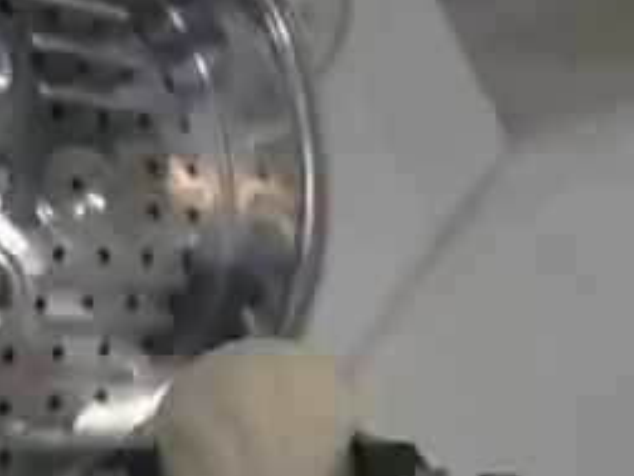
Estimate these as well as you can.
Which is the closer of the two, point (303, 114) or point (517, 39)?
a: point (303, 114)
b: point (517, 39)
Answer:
a
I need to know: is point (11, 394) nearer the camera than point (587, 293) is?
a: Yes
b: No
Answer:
a
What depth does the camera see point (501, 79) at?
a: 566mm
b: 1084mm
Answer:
b
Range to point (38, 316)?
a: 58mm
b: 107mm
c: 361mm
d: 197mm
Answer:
c
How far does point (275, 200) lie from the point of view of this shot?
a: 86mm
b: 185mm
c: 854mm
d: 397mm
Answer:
d
